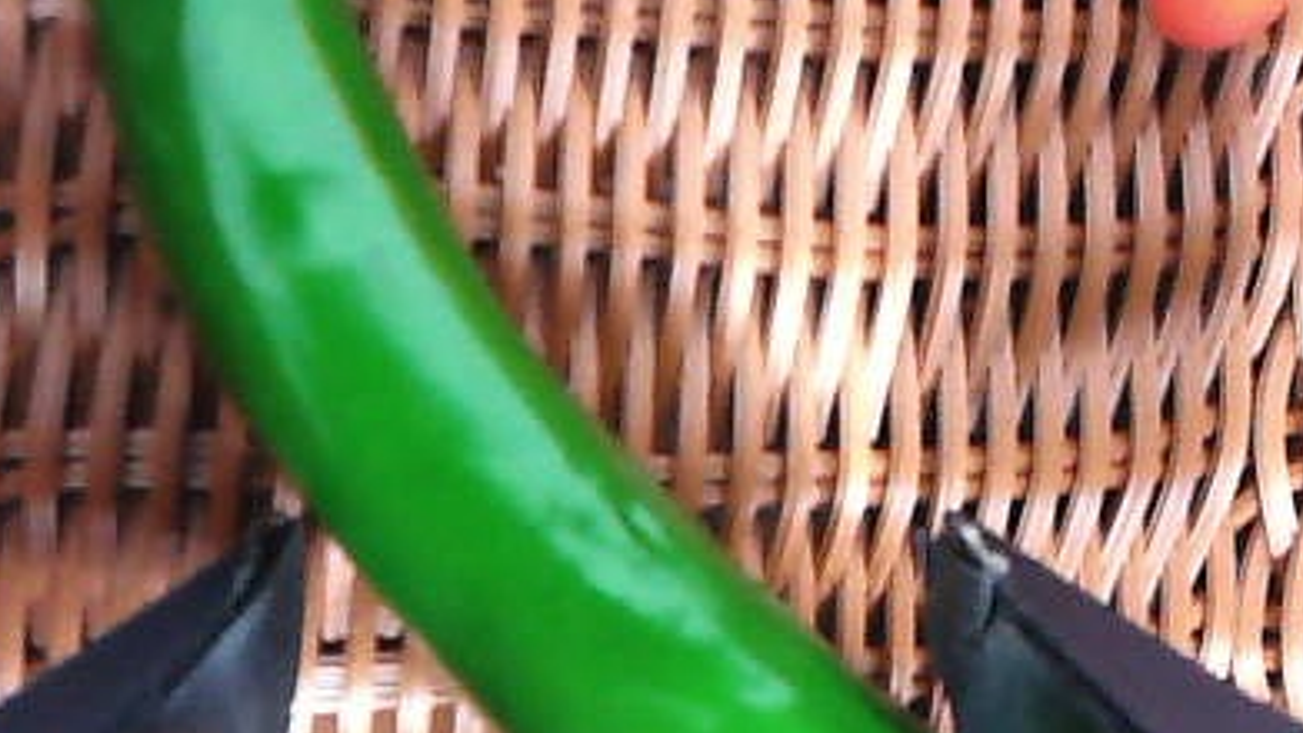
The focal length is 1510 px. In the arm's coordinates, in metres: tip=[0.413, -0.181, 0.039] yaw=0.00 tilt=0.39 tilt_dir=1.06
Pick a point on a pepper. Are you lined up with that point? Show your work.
Pepper: at (428, 431)
Where the gripper would land: (620, 567)
Offset right in the image ≈ -0.017 m
Offset up in the image ≈ 0.014 m
Image right, in the arm's axes = (cos(yaw), sin(yaw)) = (cos(0.00), sin(0.00)) = (1.000, 0.000)
Image up, in the arm's axes = (-sin(yaw), cos(yaw)) = (0.000, 1.000)
Move = offset right × image right + offset up × image up = -0.017 × (1.000, 0.000) + 0.014 × (0.000, 1.000) = (-0.017, 0.014) m
Goal = tip + move = (0.413, -0.181) + (-0.017, 0.014) = (0.396, -0.167) m
Distance to move = √((-0.017)² + 0.014²) = 0.022 m
Lined up (within 0.02 m)? 0.022 ≥ 0.02, so no
